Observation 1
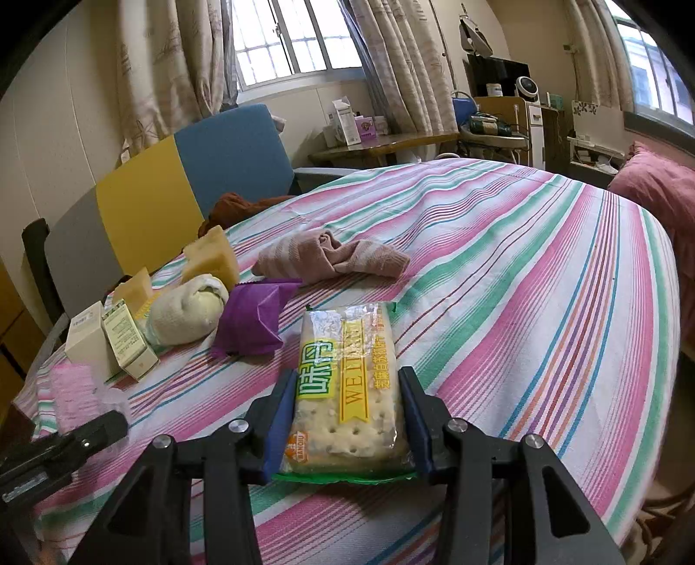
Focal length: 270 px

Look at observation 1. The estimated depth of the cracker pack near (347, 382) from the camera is 0.111 m.
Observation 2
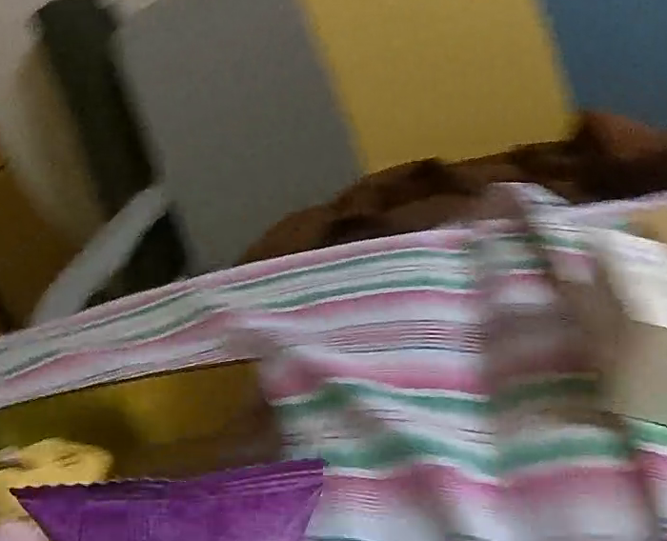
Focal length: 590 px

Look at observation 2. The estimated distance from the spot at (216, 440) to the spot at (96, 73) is 1.040 m.
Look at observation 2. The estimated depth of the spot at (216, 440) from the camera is 0.324 m.
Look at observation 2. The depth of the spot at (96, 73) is 1.125 m.
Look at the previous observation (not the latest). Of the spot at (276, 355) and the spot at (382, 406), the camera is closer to the spot at (382, 406).
